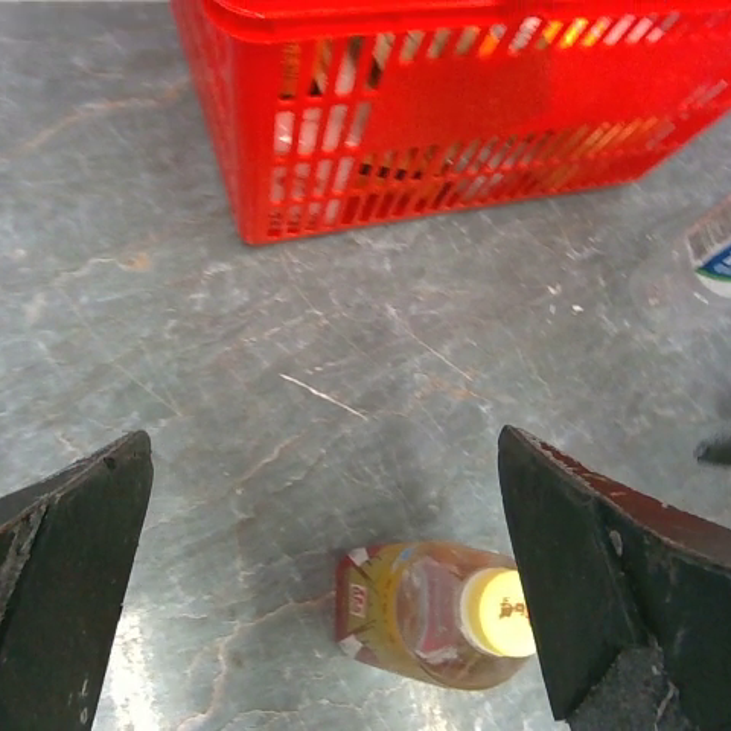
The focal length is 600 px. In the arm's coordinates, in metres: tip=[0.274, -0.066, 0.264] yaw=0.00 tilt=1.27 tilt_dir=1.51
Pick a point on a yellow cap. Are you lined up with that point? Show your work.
Yellow cap: at (497, 628)
Going straight down, the gripper lands at: (261, 550)
Gap right in the picture ≈ 0.073 m
Gap up in the picture ≈ -0.044 m
Picture right, in the arm's axes = (cos(yaw), sin(yaw)) = (cos(0.00), sin(0.00)) = (1.000, 0.000)
Picture up, in the arm's axes = (-sin(yaw), cos(yaw)) = (0.000, 1.000)
Move = gap right · picture right + gap up · picture up = 0.073 · (1.000, 0.000) + (-0.044) · (0.000, 1.000) = (0.073, -0.044) m
New position = tip + move = (0.274, -0.066) + (0.073, -0.044) = (0.347, -0.110) m
Length of the move = √(0.073² + (-0.044)²) = 0.085 m
Lined up (within 0.02 m)? 0.085 ≥ 0.02, so no
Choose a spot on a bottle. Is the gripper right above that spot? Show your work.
Bottle: at (433, 612)
Going straight down, the gripper lands at: (261, 550)
Gap right in the picture ≈ 0.059 m
Gap up in the picture ≈ -0.038 m
Picture right, in the arm's axes = (cos(yaw), sin(yaw)) = (cos(0.00), sin(0.00)) = (1.000, 0.000)
Picture up, in the arm's axes = (-sin(yaw), cos(yaw)) = (0.000, 1.000)
Move = gap right · picture right + gap up · picture up = 0.059 · (1.000, 0.000) + (-0.038) · (0.000, 1.000) = (0.059, -0.038) m
New position = tip + move = (0.274, -0.066) + (0.059, -0.038) = (0.333, -0.104) m
Length of the move = √(0.059² + (-0.038)²) = 0.070 m
Lined up (within 0.02 m)? 0.070 ≥ 0.02, so no
